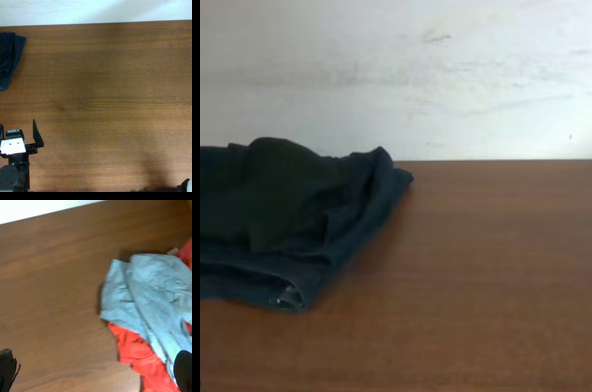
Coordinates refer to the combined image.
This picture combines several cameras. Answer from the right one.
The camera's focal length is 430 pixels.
1. the camera and the plain white wall @ (510, 67) more than 9.8 inches apart? (Y/N)
Y
2. Estimate the real-world distance between the spot at pixel (570, 360) and the plain white wall @ (510, 67). In inches, please. No need to be exact.
15
3. please estimate depth for the spot at pixel (553, 10)
In inches, please. No need to be exact.
20
4. what is distance between the spot at pixel (245, 17) and the spot at pixel (317, 132)
In inches, please. No need to be exact.
7
5. I want the depth gap: how far behind the spot at pixel (570, 360) is the spot at pixel (245, 17)? In inches, please. No need to be exact.
11
6. Is the spot at pixel (243, 17) more than 40 inches from where the picture was taken? (Y/N)
N
